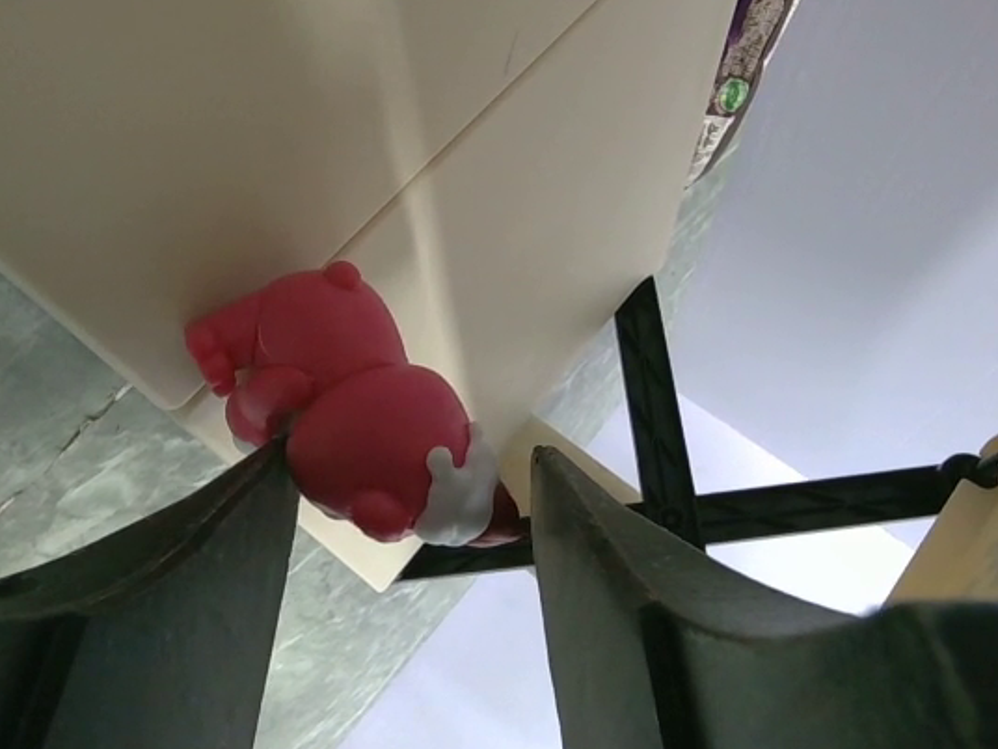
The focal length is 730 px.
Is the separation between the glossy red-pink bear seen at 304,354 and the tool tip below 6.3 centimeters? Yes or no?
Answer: Yes.
